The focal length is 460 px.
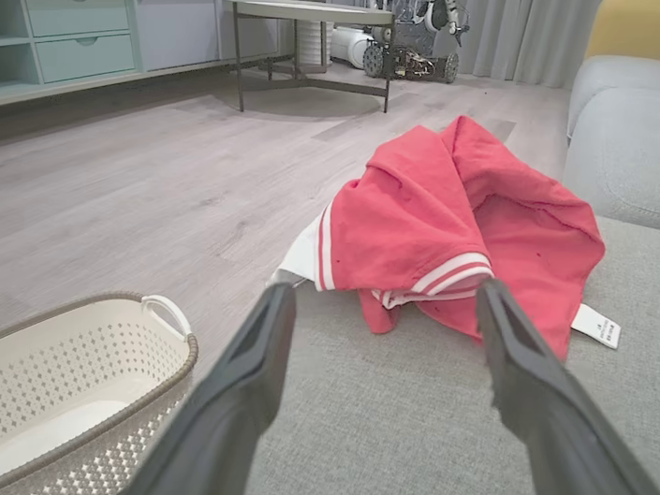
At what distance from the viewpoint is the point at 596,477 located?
57 millimetres

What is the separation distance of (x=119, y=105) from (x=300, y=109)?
32.26 inches

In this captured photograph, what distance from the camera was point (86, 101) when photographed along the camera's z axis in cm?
226.0

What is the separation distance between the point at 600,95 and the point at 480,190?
1331mm

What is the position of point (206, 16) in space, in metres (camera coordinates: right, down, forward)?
(-0.591, -1.118, 2.291)

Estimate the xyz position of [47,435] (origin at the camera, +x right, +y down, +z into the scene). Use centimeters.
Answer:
(-40.7, 27.3, 69.2)

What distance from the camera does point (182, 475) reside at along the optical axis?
0.065m

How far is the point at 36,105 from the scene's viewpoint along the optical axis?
2.149 meters

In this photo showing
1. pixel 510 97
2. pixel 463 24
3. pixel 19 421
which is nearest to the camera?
pixel 19 421

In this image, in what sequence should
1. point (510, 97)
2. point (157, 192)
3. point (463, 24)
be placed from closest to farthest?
point (157, 192) < point (510, 97) < point (463, 24)

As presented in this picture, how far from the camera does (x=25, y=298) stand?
937mm

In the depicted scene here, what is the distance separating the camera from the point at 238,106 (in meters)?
2.284

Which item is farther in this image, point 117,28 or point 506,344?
point 117,28

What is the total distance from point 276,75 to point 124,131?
133.8 centimetres

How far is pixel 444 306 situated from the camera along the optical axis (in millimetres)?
305

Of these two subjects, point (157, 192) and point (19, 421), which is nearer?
point (19, 421)

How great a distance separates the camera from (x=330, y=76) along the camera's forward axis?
3.120m

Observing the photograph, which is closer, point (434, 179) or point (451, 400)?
point (451, 400)

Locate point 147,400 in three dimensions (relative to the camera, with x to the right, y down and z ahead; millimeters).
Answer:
(-207, 176, 542)

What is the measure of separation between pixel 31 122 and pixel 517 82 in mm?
3162

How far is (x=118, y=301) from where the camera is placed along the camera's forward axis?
2.293 ft

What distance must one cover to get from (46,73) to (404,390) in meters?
1.914

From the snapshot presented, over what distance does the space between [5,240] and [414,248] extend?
116.5 centimetres
